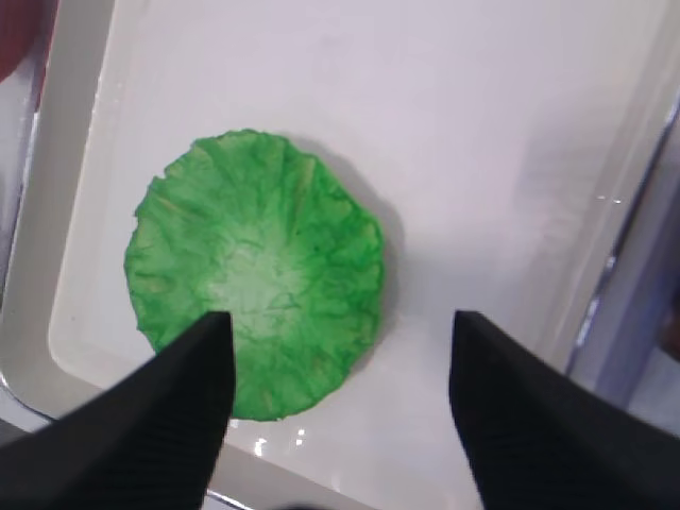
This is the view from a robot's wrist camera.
What's the depth to point (563, 85)?
A: 13.7 inches
B: 8.0 inches
C: 2.7 inches
D: 4.7 inches
=> B
How far from the camera would you say point (595, 300) is?
A: 8.3 inches
B: 34.7 inches
C: 16.9 inches
=> A
What's the depth to point (349, 242)?
A: 21.1 inches
B: 13.2 inches
C: 8.3 inches
=> C
Next: point (100, 446) or point (264, 312), which is closer to the camera?
A: point (264, 312)
B: point (100, 446)
=> B
Checking: how far is point (531, 68) from my camera right now?
A: 5.5 inches
B: 8.1 inches
=> B
